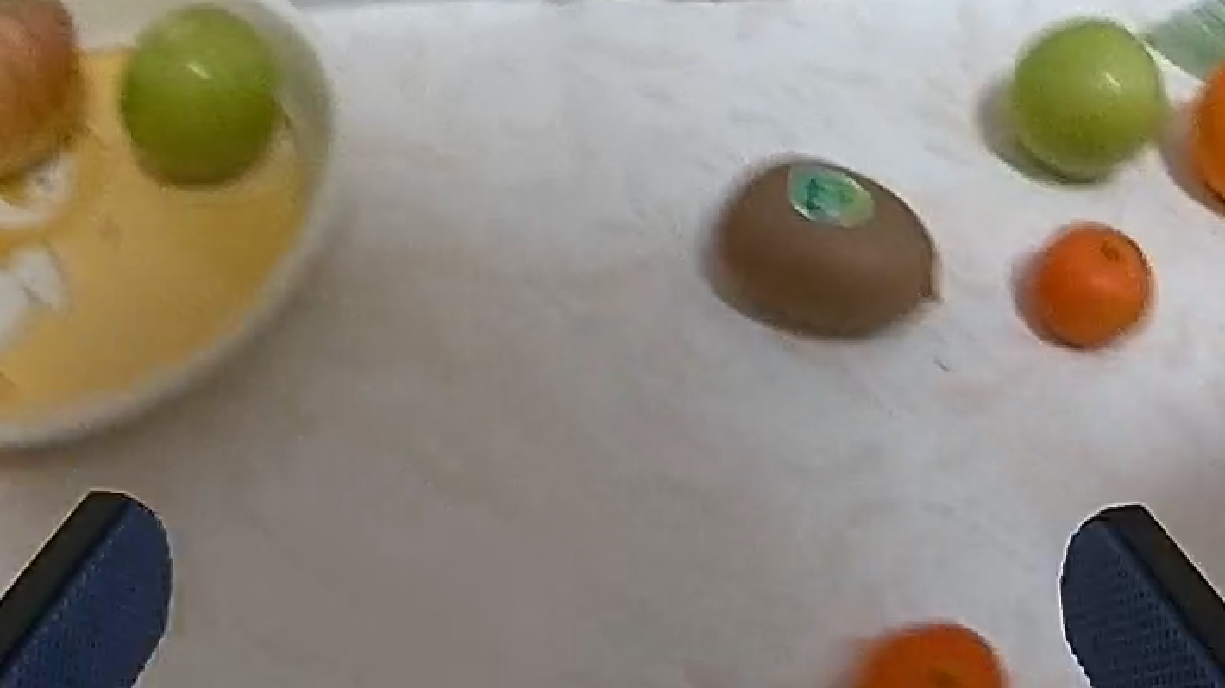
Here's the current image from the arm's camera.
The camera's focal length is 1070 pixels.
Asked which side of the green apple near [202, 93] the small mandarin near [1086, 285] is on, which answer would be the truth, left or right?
right
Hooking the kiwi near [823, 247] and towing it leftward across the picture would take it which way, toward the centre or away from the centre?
toward the centre
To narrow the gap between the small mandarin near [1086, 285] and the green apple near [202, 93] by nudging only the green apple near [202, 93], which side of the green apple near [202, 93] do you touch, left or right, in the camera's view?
left
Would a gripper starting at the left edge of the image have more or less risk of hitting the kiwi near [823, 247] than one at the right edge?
less
